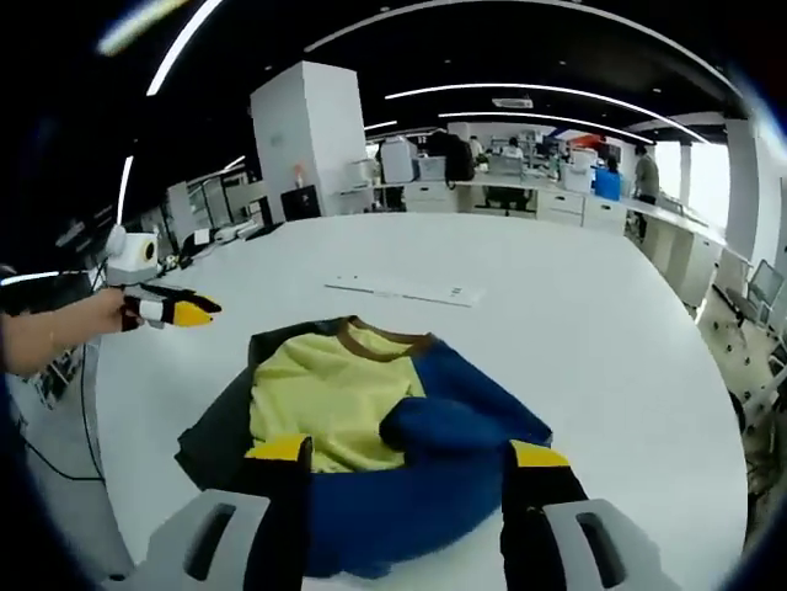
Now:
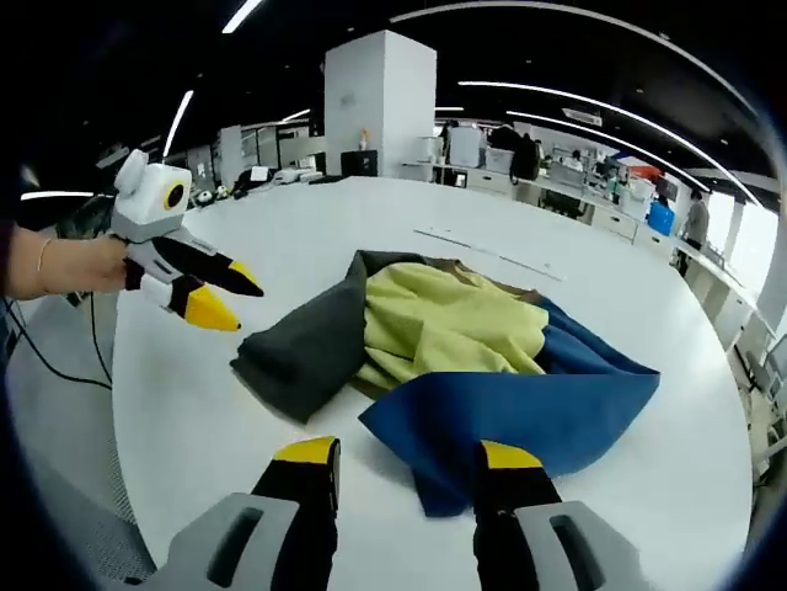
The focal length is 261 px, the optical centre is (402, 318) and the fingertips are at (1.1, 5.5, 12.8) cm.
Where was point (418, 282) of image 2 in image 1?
[305, 357]
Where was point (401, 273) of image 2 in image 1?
[293, 349]
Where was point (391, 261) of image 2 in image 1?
[284, 338]
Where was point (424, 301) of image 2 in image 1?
[310, 375]
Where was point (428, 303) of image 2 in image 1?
[312, 379]
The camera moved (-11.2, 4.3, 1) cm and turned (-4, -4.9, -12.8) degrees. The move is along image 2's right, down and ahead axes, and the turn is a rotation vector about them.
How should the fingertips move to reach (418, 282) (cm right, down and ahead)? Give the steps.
Match in image 1: (305, 357)
Lens distortion: too large to triangulate
Estimated depth ~ 26.8 cm
Right of the camera = (x - centre x) * depth / focal length = (418 - 402) * 26.8 / 261 = 1.6 cm
Down from the camera = (y - centre y) * depth / focal length = (282 - 318) * 26.8 / 261 = -3.7 cm
From the fingertips = (right, down, depth) - fingertips = (1.6, -3.7, 26.8) - (1.1, 5.5, 12.8) = (0.5, -9.2, 14.0) cm
Between the fingers? no
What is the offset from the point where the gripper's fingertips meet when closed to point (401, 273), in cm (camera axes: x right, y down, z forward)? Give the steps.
Match in image 1: (293, 349)
Lens distortion: too large to triangulate
Estimated depth ~ 28.2 cm
Right of the camera = (x - centre x) * depth / focal length = (401 - 402) * 28.2 / 261 = -0.1 cm
Down from the camera = (y - centre y) * depth / focal length = (273 - 318) * 28.2 / 261 = -4.9 cm
From the fingertips = (right, down, depth) - fingertips = (-0.1, -4.9, 28.2) - (1.1, 5.5, 12.8) = (-1.2, -10.4, 15.4) cm
Between the fingers? no
